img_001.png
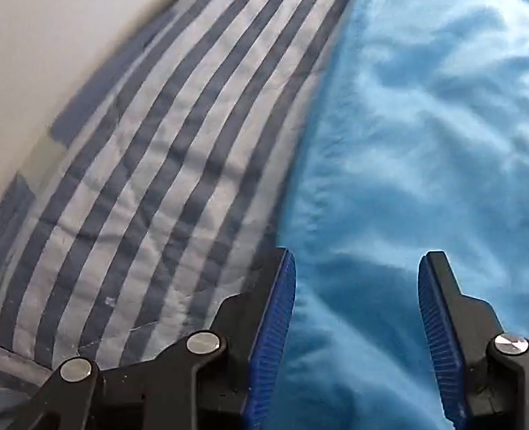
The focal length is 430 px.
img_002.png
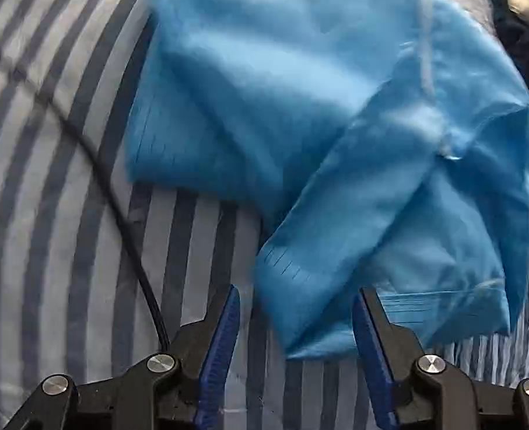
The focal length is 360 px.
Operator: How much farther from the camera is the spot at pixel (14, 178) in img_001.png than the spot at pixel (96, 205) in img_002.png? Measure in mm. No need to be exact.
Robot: 65 mm
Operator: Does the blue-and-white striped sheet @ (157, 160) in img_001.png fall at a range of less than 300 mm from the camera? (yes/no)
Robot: yes
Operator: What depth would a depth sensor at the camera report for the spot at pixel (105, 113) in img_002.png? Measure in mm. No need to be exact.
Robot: 160 mm
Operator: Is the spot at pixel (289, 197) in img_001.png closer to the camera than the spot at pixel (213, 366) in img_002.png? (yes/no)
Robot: no
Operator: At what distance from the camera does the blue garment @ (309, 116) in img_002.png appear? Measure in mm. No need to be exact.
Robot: 169 mm
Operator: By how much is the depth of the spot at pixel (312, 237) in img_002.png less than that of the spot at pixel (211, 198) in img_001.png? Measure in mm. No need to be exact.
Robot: 68 mm
